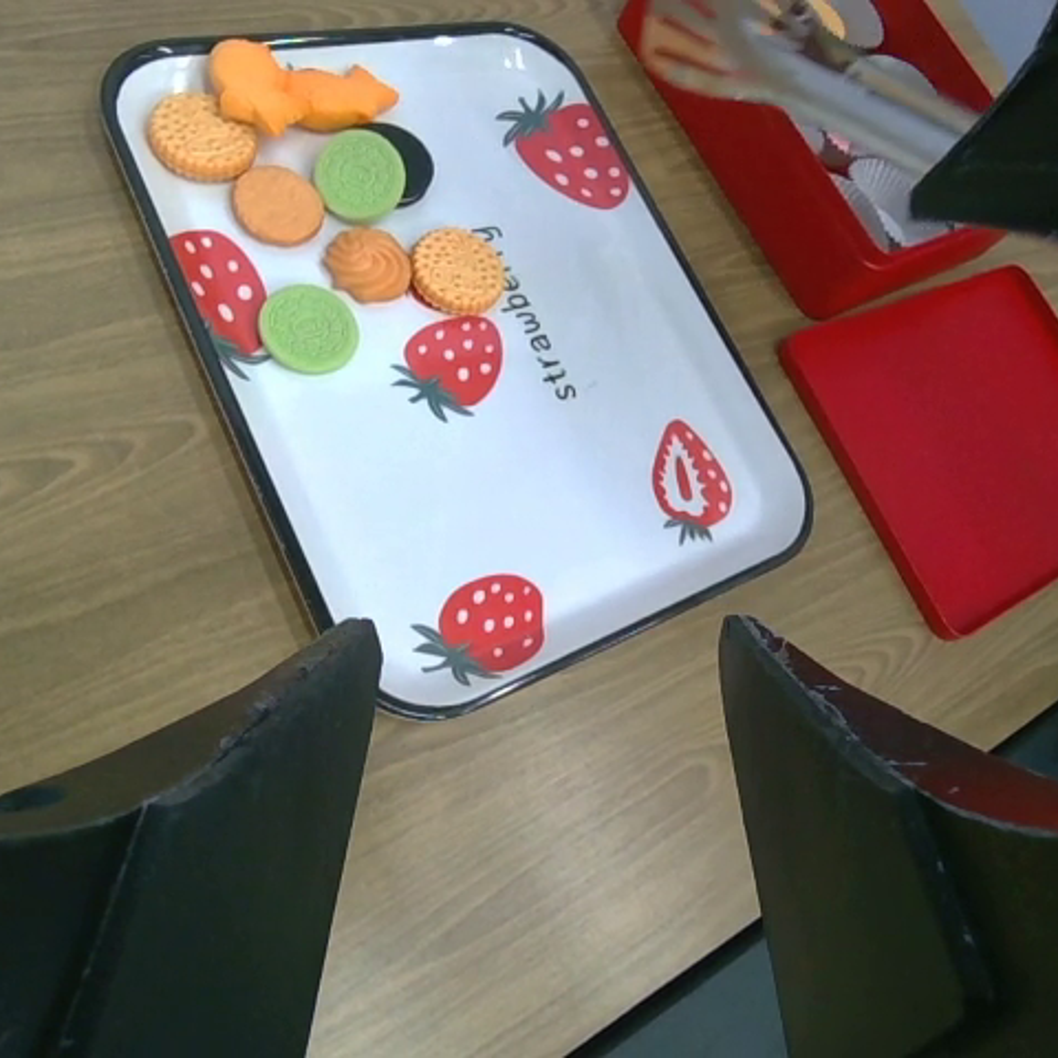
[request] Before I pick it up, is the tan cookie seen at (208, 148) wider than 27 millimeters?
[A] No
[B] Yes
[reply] [B] Yes
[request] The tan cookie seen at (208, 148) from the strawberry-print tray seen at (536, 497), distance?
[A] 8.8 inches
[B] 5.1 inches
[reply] [A] 8.8 inches
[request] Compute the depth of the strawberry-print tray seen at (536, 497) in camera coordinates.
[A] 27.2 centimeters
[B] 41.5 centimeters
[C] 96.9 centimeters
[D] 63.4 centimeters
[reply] [B] 41.5 centimeters
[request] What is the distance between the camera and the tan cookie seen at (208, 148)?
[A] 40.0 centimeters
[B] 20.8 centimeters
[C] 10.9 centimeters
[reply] [A] 40.0 centimeters
